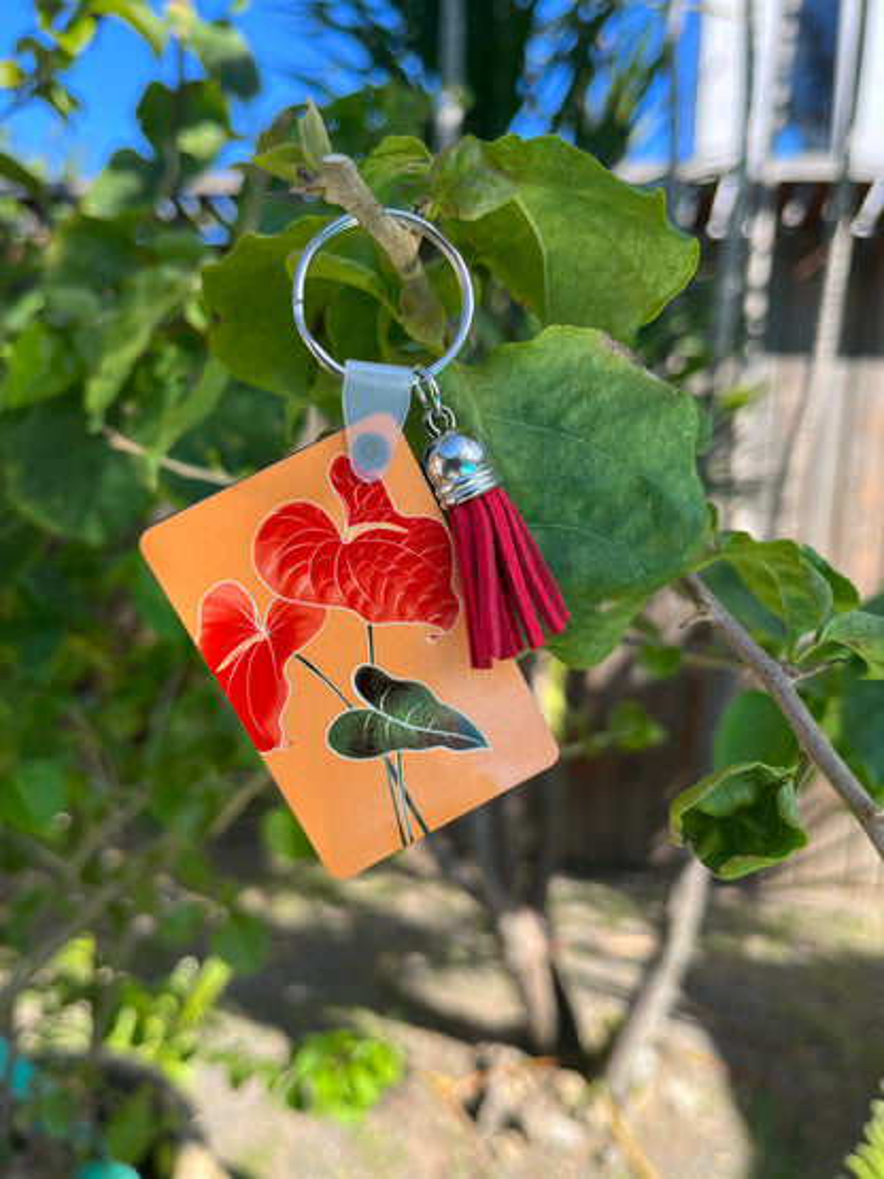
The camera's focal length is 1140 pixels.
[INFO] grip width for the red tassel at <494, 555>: 0.013 m.
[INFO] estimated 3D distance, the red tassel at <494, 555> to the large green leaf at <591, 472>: 0.021 m.
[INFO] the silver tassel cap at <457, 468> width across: 0.010 m.
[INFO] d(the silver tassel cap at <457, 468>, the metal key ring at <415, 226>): 0.042 m.
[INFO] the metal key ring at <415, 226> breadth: 0.030 m.
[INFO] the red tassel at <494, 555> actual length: 0.038 m.
